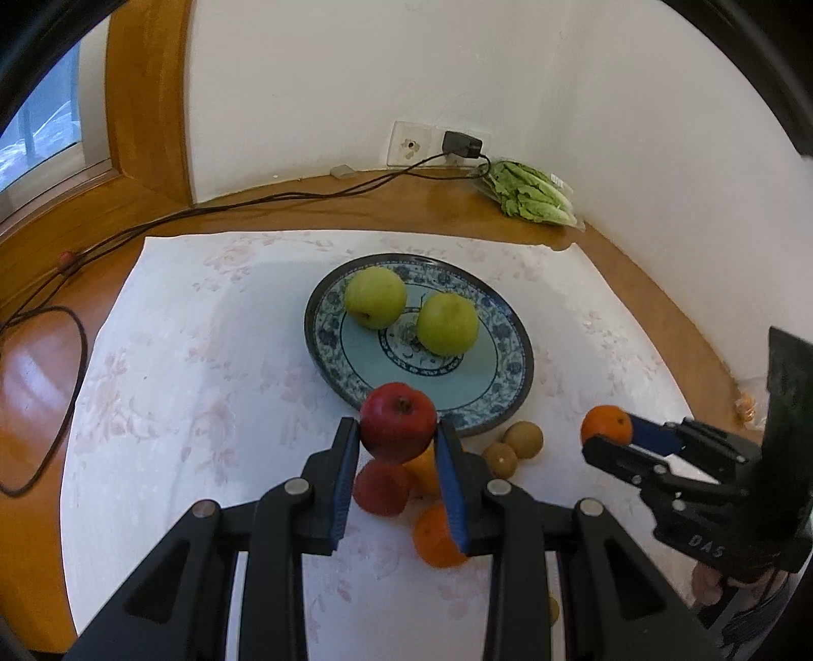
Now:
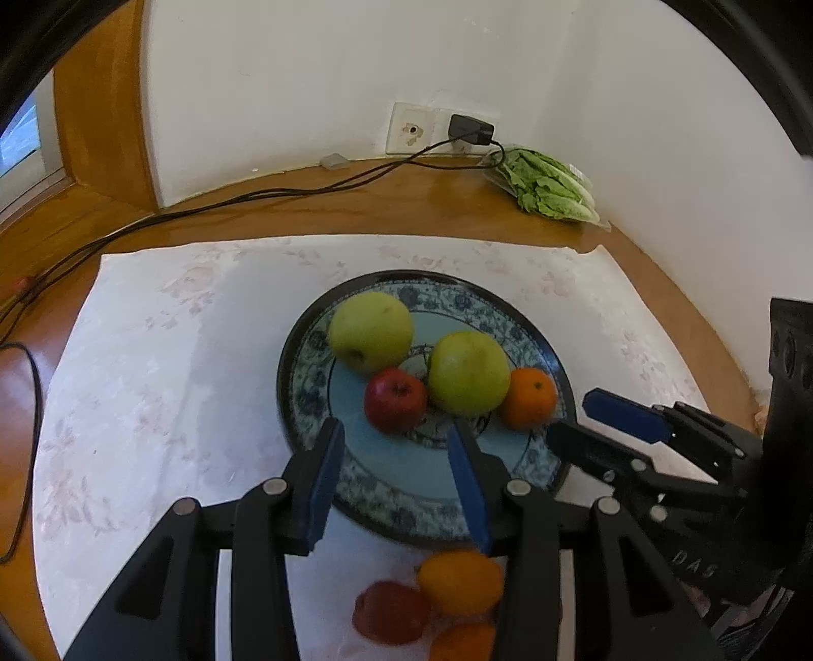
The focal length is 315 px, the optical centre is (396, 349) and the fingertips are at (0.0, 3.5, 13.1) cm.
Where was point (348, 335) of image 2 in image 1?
[359, 302]
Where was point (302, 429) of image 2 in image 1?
[322, 351]
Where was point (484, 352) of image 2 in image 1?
[457, 307]
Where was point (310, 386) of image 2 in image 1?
[327, 327]
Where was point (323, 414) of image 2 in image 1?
[336, 346]
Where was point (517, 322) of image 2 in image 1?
[487, 294]
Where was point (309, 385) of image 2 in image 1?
[327, 326]
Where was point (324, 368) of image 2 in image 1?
[338, 317]
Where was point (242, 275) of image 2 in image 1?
[272, 255]
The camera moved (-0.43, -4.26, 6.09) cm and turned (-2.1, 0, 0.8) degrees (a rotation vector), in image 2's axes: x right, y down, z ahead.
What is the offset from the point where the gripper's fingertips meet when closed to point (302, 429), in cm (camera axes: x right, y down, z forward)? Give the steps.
In image 1: (322, 351)
Lens distortion: small
Corrected for the turn = (322, 351) rotated by (2.1, 0, -0.8) degrees = (322, 340)
Disparity in y = 340 − 429 = -89 px
Pixels from centre = 340 − 349 = -9 px
Depth = (focal length × move down − pixels from centre × move ahead) / disparity = (315 × (-4.26) − (-9) × 6.09) / (-89) = (-1341.9 − (-54.81)) / (-89) = -1287.09 / (-89) = 14.5 cm
Right of the camera ≈ -4.6 cm
Down from the camera ≈ 3.9 cm
Offset = (right, down, depth) − fingertips = (-4.6, 3.9, 14.5) − (0.0, 3.5, 13.1) = (-4.6, 0.4, 1.4) cm
Would closing now pinch that exact spot? maybe
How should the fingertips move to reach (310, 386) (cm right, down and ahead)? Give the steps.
In image 1: (327, 327)
Lens distortion: small
Corrected for the turn = (327, 327) rotated by (2.1, 0, -0.8) degrees = (326, 316)
Disparity in y = 316 − 386 = -70 px
Pixels from centre = 316 − 349 = -33 px
Depth = (focal length × move down − pixels from centre × move ahead) / disparity = (315 × (-4.26) − (-33) × 6.09) / (-70) = (-1341.9 − (-200.97)) / (-70) = -1140.93 / (-70) = 16.3 cm
Right of the camera ≈ -4.6 cm
Down from the camera ≈ 2.0 cm
Offset = (right, down, depth) − fingertips = (-4.6, 2.0, 16.3) − (0.0, 3.5, 13.1) = (-4.6, -1.5, 3.2) cm
Would closing now pinch that exact spot? no
